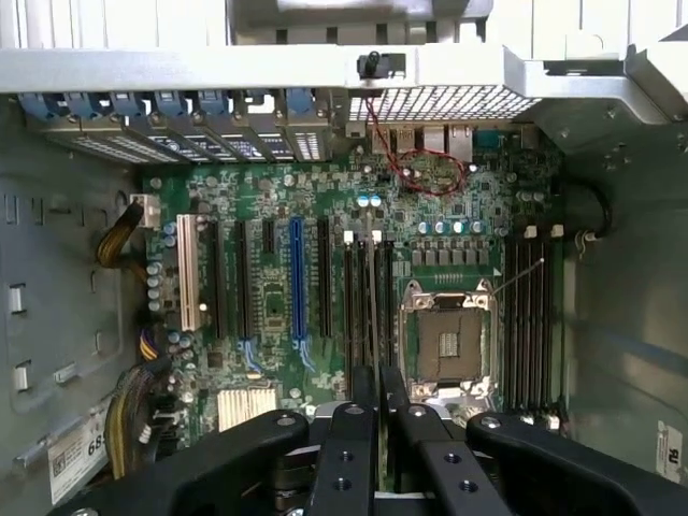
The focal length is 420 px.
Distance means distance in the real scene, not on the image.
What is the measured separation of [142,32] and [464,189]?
280 millimetres

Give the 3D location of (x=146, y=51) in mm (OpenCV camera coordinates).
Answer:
(-78, -84, 165)

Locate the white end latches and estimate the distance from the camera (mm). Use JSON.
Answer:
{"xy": [347, 235], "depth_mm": 307}

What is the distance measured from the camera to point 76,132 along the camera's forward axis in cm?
21.3

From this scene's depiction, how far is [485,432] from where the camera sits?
0.10 m

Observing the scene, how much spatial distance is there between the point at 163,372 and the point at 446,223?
228 mm

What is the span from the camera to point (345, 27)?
334mm

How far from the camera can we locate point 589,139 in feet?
0.80

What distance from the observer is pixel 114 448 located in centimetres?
25.0

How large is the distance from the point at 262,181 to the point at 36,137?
0.474ft

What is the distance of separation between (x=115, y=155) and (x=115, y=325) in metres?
0.12

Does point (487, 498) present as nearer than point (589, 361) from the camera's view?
Yes

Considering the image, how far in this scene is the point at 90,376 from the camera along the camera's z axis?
26.2 centimetres

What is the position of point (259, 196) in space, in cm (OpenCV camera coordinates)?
(-6.4, -5.1, 32.3)

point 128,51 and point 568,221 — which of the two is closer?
point 128,51

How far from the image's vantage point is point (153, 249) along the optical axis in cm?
32.3

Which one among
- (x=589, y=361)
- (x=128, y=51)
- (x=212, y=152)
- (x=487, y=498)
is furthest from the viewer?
(x=589, y=361)

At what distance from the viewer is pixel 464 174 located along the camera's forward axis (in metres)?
0.32
